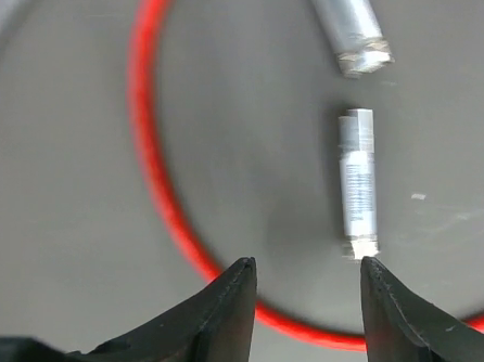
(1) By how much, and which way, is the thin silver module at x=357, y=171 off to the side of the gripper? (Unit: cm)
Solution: Right by 1.8 cm
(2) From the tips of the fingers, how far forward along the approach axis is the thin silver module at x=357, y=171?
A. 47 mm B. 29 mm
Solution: B
